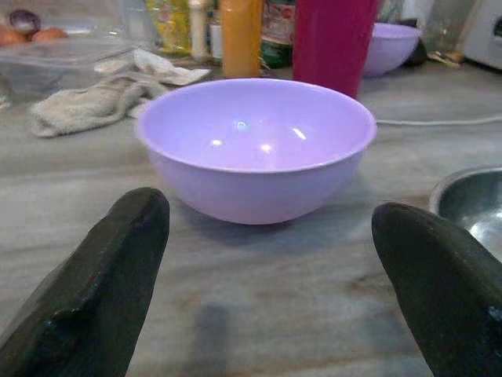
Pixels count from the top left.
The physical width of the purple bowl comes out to 4 inches.
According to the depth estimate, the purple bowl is 9 inches from the camera.
